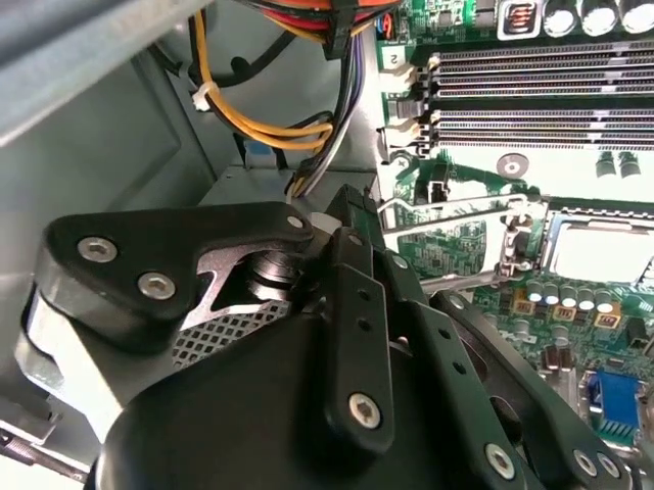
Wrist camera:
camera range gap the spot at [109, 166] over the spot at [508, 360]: 6.4 cm
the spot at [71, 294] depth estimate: 6.6 cm
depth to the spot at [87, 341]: 6.7 cm
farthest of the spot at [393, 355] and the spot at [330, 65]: The spot at [330, 65]
